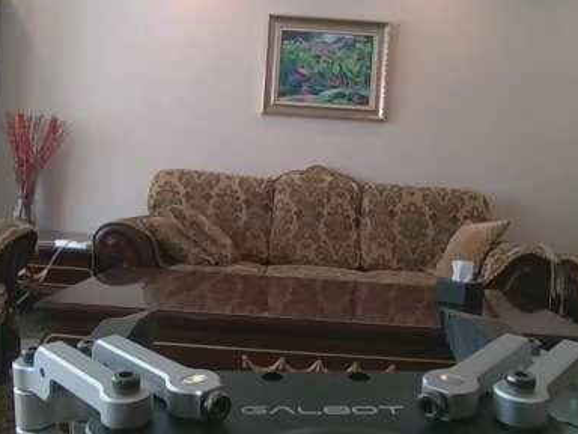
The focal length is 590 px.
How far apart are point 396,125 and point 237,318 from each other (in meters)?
2.411

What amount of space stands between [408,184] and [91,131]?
209.0 centimetres

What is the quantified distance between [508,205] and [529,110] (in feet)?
2.060

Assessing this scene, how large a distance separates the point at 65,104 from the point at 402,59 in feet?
7.256

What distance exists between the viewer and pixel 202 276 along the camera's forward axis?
94.30 inches

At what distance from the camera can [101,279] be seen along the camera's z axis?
2.153m

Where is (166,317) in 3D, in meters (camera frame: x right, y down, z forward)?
(-0.358, 0.290, 1.725)

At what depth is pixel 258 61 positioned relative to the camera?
377.1cm

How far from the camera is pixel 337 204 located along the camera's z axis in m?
3.534

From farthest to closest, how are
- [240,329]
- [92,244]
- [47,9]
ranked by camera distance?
[47,9] → [92,244] → [240,329]

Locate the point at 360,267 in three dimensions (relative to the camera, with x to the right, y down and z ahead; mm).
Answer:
(416, 291, 3491)

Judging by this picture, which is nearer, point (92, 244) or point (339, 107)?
point (92, 244)

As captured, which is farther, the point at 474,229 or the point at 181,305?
the point at 474,229

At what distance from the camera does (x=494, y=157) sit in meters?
3.816

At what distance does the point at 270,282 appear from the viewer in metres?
2.378

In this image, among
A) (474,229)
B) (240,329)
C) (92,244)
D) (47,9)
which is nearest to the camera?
(240,329)

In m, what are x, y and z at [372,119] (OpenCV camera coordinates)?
(0.536, -0.629, 3.787)

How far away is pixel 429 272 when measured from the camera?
11.269ft

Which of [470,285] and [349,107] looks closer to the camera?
[470,285]

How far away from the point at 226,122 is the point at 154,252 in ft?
3.883

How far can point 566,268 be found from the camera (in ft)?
9.116

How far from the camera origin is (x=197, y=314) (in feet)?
5.664

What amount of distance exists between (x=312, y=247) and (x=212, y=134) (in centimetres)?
100.1
